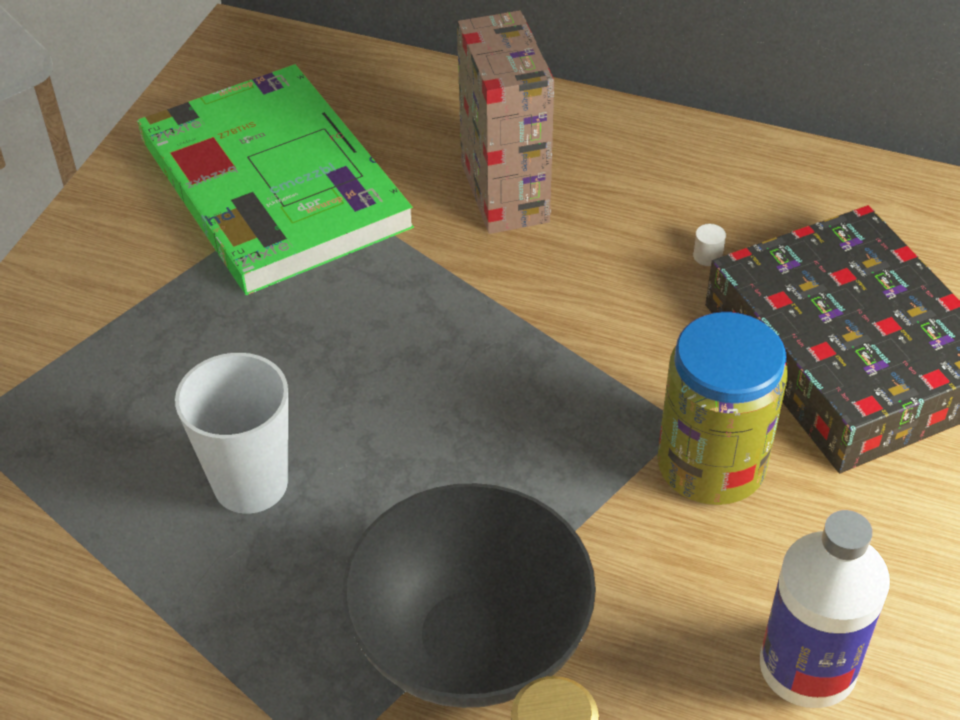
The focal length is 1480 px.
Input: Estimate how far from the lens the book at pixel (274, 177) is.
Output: about 139 centimeters
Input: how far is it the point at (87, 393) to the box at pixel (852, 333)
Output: about 64 centimeters
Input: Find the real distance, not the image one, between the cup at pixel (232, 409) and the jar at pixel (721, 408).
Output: about 38 centimeters
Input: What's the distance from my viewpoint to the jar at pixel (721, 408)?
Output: about 107 centimeters
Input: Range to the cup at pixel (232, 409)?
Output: about 116 centimeters
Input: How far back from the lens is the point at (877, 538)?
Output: about 114 centimeters
